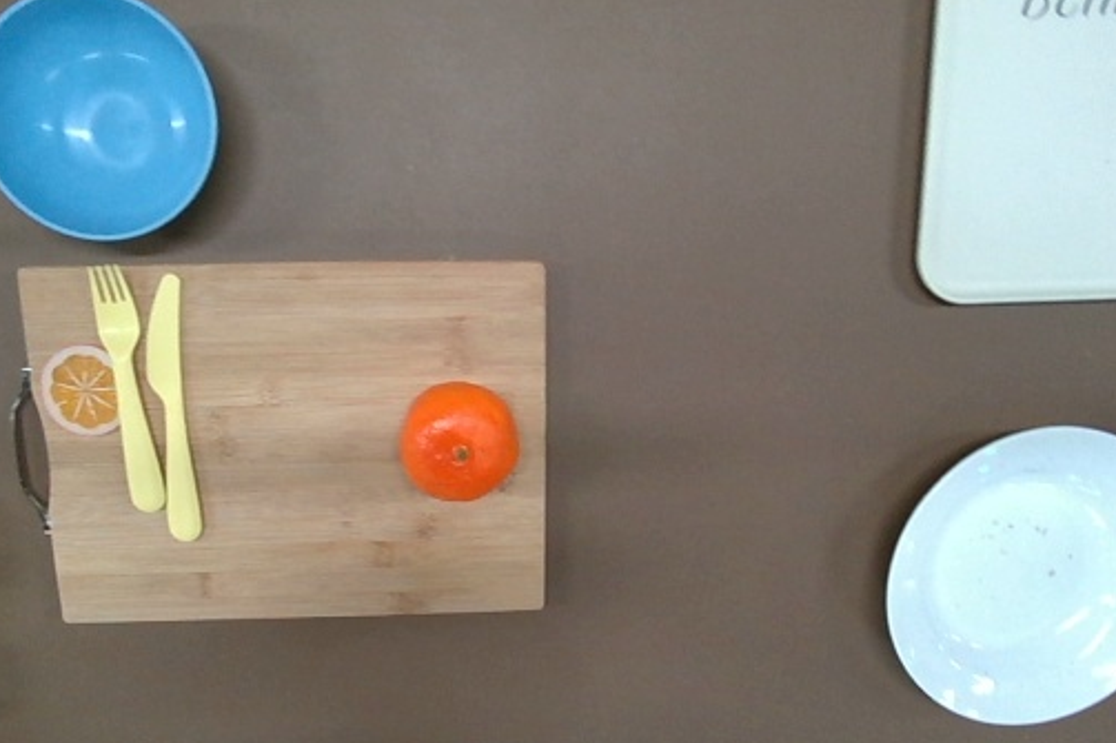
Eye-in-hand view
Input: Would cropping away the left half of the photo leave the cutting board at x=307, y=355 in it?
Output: no
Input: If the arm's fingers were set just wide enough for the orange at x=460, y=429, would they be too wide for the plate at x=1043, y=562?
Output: no
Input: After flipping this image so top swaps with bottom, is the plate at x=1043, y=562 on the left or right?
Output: right
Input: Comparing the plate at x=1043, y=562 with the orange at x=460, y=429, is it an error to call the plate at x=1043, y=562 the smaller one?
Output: yes
